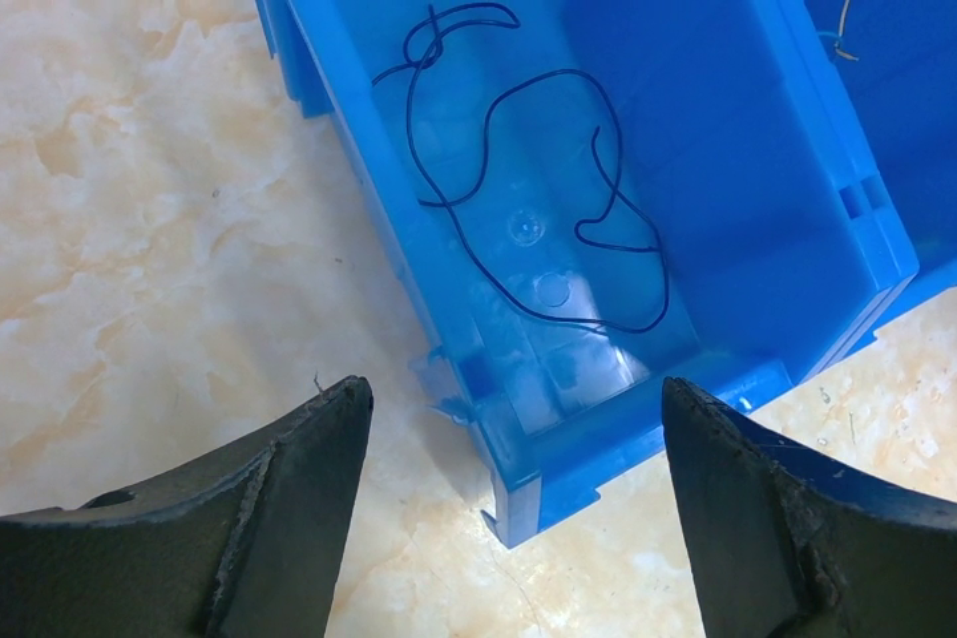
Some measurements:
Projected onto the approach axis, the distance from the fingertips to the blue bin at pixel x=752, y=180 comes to 10.2 cm.
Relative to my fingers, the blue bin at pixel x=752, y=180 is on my right.
